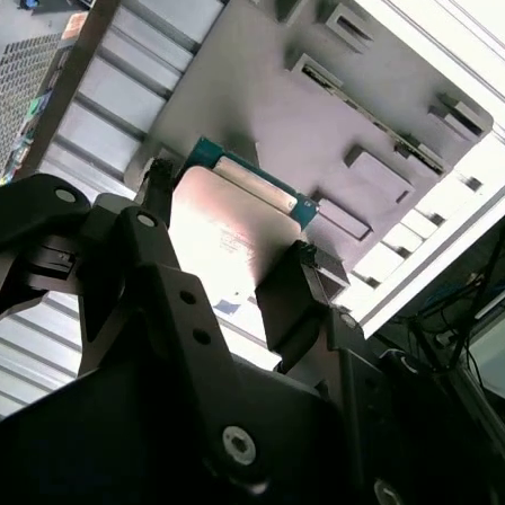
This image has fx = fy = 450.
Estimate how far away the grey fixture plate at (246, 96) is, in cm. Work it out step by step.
Real size ≈ 21.5 cm
Edge pixels: (192, 62), (417, 200)
Size in the image = √((417 − 192)² + (200 − 62)²) = 264 px
Distance from the camera = focal length × real size ÷ size in the image = 450 × 21.5 ÷ 264 = 36.6 cm
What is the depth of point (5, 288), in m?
0.101
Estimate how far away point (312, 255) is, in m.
0.146
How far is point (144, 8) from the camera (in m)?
0.319
